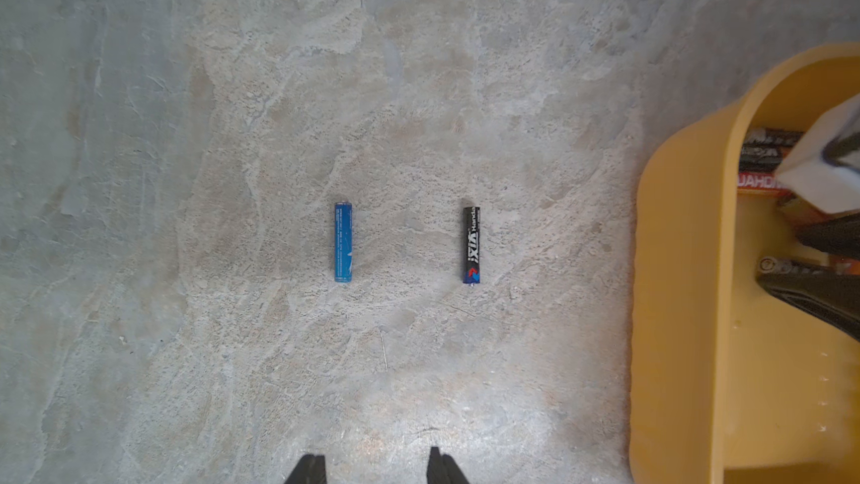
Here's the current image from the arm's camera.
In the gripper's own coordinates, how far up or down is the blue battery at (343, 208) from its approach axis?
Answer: up by 32 millimeters
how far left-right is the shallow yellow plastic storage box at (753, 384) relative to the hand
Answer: right by 231 millimeters
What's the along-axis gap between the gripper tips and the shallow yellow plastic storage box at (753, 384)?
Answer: 95 millimeters
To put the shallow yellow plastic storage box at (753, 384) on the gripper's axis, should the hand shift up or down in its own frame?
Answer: down
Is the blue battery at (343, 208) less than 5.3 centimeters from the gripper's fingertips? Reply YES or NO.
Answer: NO
